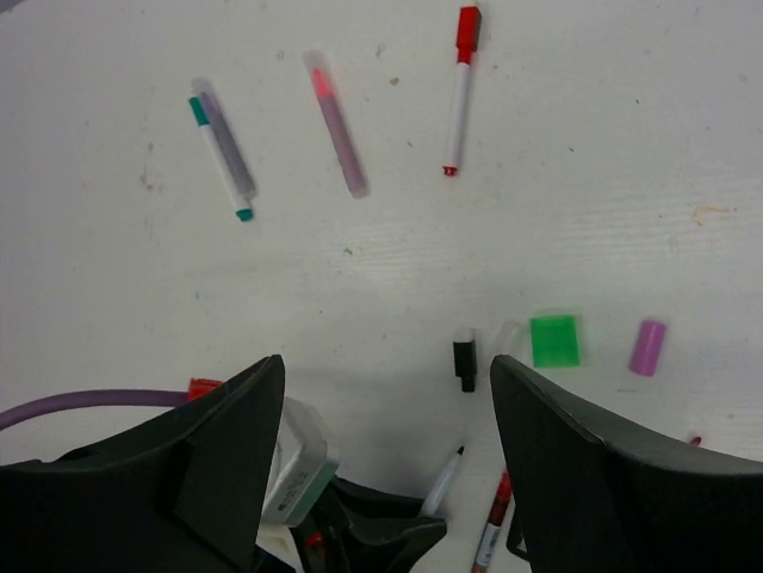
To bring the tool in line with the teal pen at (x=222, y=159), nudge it left.
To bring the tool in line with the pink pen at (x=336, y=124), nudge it left.
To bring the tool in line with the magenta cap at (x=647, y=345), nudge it right.
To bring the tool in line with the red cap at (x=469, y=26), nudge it right.
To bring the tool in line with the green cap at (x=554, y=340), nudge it right.
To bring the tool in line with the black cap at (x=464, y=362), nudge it right.
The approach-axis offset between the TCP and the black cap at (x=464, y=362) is 7.9 cm.
